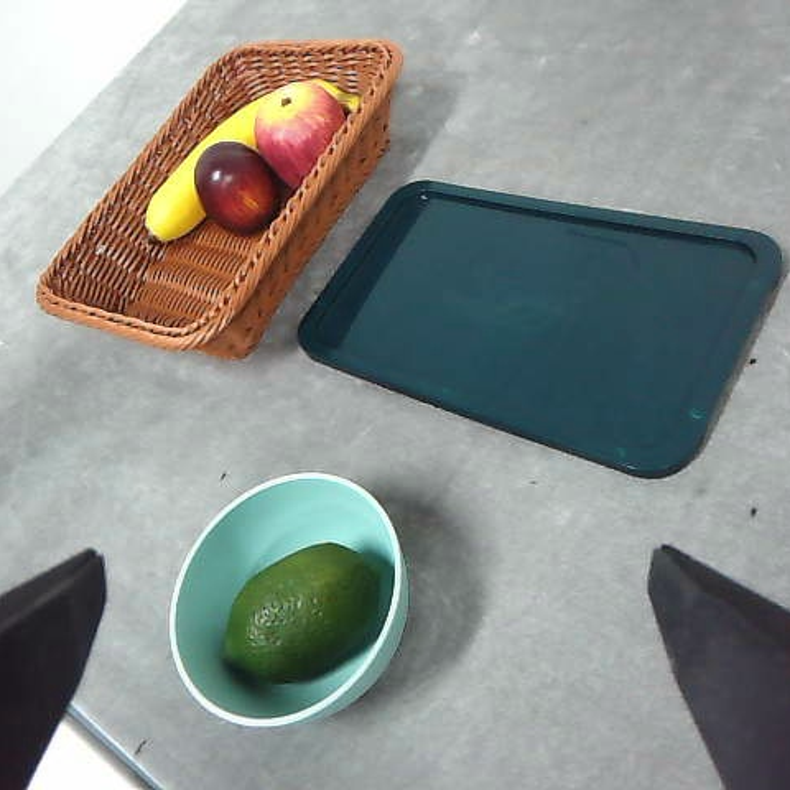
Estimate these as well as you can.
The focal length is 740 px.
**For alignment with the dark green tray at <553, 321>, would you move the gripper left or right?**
Right.

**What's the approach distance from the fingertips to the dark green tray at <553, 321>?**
Approximately 32.2 centimeters.

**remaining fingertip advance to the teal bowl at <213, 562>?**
Approximately 22.0 centimeters.

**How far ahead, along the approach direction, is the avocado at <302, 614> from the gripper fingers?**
Approximately 17.8 centimeters.

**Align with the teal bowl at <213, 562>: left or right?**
Left.

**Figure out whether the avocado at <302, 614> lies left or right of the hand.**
Left.

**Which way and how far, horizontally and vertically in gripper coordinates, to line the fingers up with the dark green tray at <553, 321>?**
10.5 centimeters right, 4.8 centimeters down.

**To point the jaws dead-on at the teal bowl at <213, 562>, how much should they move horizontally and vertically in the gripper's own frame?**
8.5 centimeters left, 14.7 centimeters down.

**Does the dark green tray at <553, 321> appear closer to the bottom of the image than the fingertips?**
No.

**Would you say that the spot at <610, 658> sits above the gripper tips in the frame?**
No.

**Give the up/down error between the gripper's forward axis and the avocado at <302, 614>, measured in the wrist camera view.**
14.7 centimeters down.

